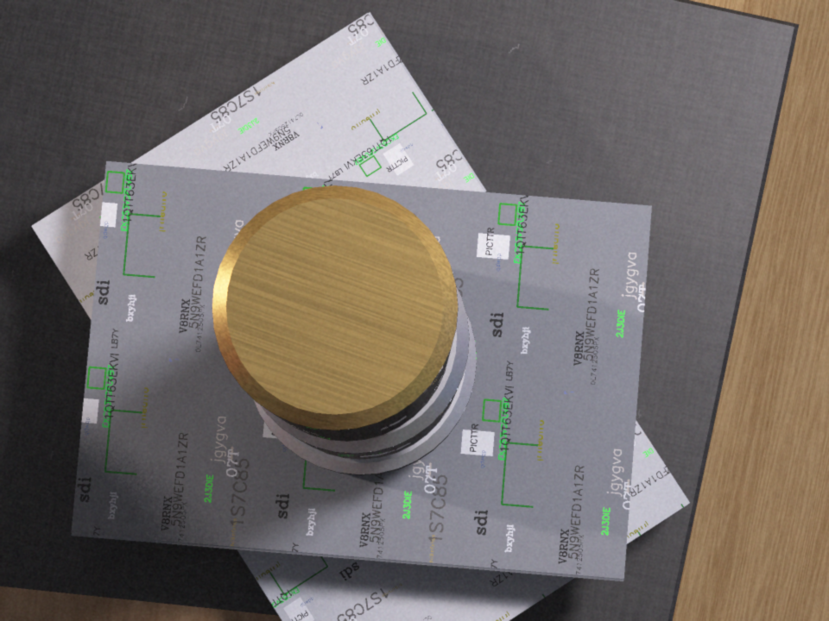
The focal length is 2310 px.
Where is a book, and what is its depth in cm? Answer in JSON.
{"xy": [446, 507], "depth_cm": 87.8}
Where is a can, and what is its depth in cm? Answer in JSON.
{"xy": [337, 311], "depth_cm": 61.6}
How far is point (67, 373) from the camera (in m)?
0.941
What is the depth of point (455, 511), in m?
0.878
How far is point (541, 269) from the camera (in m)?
0.886
